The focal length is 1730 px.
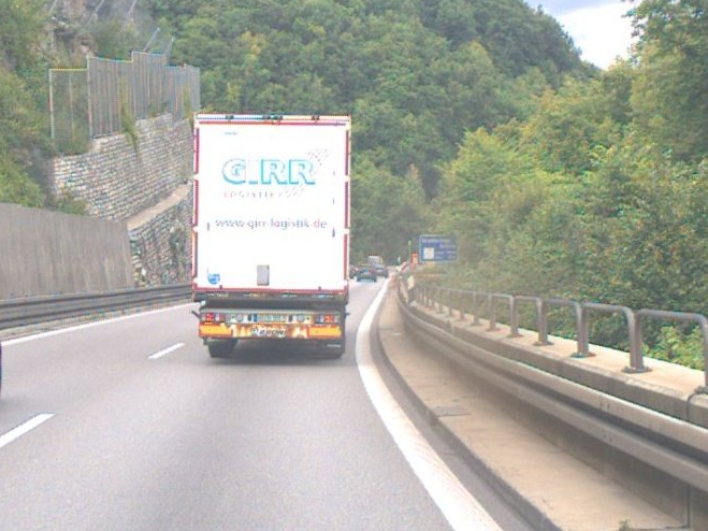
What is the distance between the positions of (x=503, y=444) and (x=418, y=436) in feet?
7.24

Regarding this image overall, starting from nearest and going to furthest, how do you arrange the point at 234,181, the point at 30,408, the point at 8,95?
the point at 30,408, the point at 234,181, the point at 8,95

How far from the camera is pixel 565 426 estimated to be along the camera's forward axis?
13.9 meters

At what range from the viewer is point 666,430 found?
32.3ft

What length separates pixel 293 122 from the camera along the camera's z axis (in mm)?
27493

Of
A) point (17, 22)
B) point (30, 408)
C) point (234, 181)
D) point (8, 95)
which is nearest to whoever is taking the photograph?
point (30, 408)

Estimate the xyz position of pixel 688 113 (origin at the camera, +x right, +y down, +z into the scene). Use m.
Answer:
(13.53, -5.87, 71.39)

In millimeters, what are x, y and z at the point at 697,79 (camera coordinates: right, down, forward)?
(14037, -7272, 71882)

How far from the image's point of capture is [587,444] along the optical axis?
13041 millimetres

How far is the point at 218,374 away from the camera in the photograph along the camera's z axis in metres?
26.1

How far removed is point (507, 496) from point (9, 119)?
51.1 metres

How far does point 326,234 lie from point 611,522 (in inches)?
692

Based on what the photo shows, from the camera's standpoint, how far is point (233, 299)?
27372 millimetres

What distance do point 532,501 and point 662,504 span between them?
883mm

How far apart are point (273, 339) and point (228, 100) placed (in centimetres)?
367

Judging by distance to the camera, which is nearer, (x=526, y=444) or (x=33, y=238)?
(x=526, y=444)

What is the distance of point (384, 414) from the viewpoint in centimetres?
1911

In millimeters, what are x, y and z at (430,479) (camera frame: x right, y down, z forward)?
(570, 1536, 13064)

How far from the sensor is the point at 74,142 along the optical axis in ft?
213

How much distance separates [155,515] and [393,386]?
42.5 ft

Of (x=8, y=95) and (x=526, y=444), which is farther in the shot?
(x=8, y=95)

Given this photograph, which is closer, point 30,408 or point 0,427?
point 0,427

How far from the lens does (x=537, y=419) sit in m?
15.4
